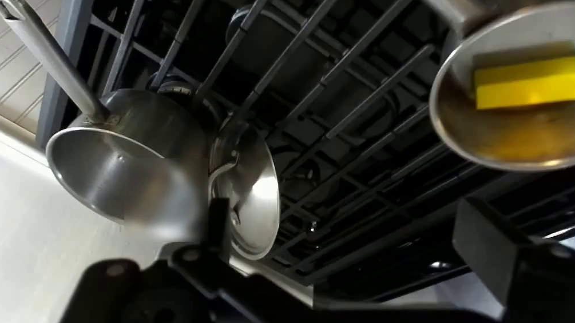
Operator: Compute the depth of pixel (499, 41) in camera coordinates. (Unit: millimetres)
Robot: Estimated at 368 mm.
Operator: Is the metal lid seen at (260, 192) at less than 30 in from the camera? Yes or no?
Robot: yes
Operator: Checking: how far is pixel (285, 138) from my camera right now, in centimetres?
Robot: Roughly 52.2 cm from the viewpoint.
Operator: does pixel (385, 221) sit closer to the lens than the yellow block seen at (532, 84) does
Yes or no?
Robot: no
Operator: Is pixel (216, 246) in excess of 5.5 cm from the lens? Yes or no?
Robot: yes
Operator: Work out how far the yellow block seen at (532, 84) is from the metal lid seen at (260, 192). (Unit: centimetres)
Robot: I get 29.4 cm.
